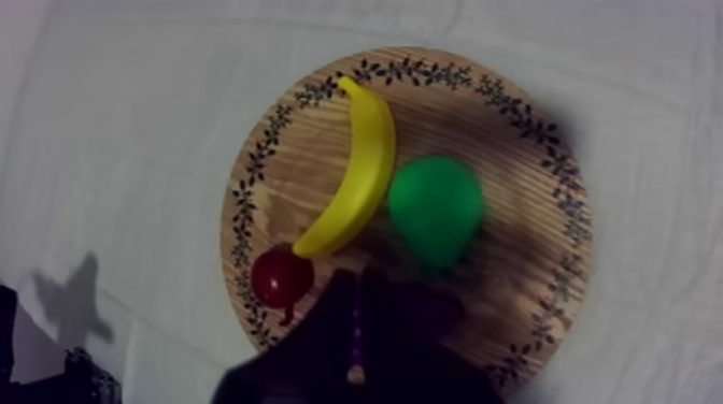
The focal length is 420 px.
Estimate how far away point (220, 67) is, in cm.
38.3
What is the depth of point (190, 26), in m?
0.398
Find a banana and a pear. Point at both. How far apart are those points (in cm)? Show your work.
Banana: at (360, 176), depth ≈ 30.2 cm
Pear: at (436, 206), depth ≈ 26.2 cm
Gap across the image ≈ 5.3 cm
Depth gap = 30.2 - 26.2 = 4.0 cm
Distance = √(gap across the image² + depth gap²) = √(5.3² + 4.0²) = 6.6 cm
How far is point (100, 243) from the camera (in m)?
0.421
